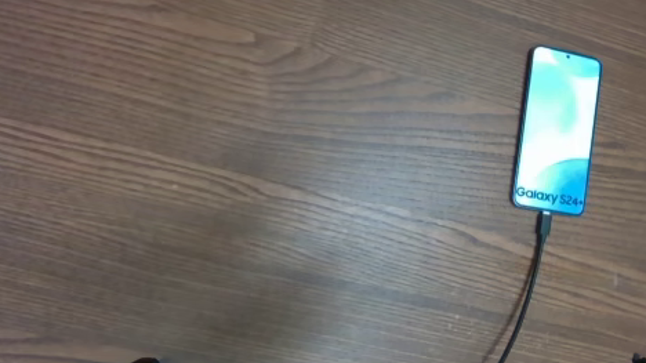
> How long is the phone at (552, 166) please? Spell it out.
sixteen centimetres
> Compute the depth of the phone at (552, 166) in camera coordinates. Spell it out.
forty-three centimetres
